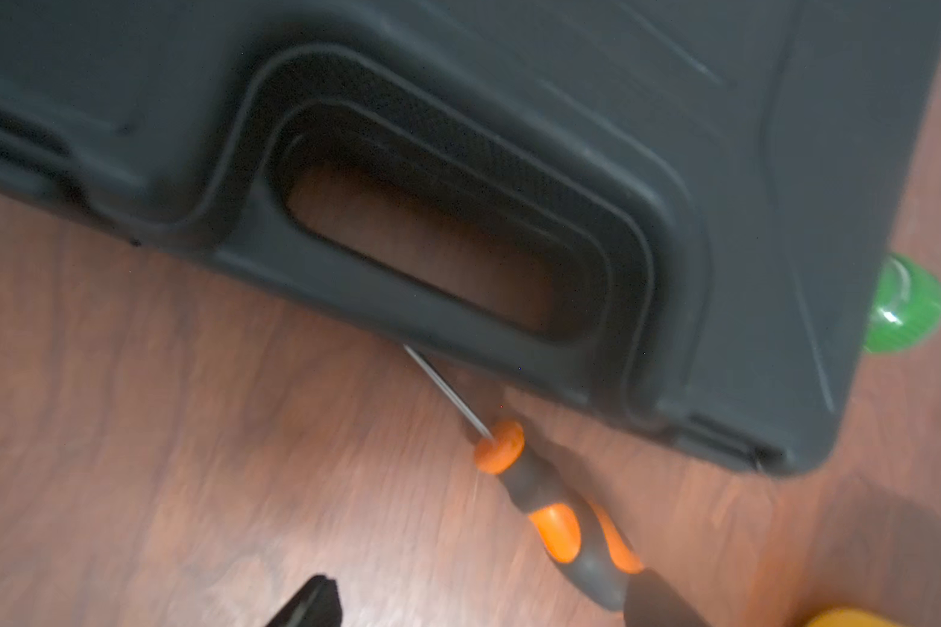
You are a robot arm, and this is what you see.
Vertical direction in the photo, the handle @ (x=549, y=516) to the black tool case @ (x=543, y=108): up.
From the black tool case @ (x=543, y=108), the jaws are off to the left as seen in the photo.
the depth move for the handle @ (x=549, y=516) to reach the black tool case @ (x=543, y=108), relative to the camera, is closer
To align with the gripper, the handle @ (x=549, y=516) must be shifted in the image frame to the left.
